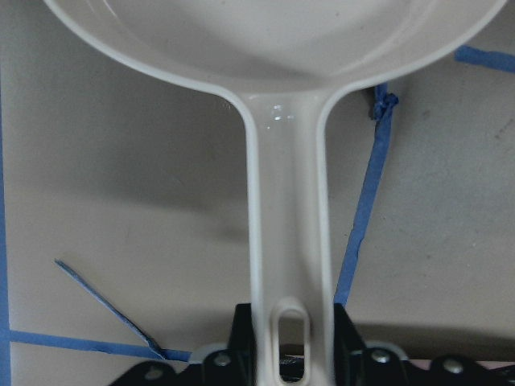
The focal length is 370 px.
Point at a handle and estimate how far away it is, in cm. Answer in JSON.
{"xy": [290, 257], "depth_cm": 14.9}
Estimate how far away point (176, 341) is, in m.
0.27
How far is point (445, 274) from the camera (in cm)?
26.3
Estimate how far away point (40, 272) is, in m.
0.25
